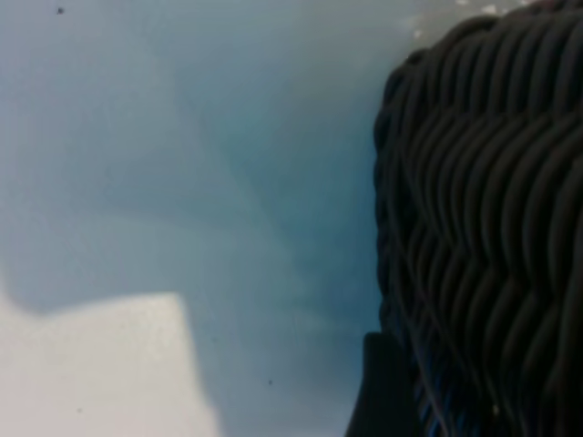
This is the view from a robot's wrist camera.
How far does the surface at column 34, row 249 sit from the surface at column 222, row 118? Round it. about 2 inches
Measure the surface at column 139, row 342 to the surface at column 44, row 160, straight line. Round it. about 2 inches
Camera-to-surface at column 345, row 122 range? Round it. about 5 inches
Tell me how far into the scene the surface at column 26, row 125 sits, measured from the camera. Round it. about 4 inches
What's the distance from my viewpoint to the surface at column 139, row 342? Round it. about 5 inches
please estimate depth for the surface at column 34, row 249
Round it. about 5 inches
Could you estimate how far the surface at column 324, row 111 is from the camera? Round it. about 5 inches
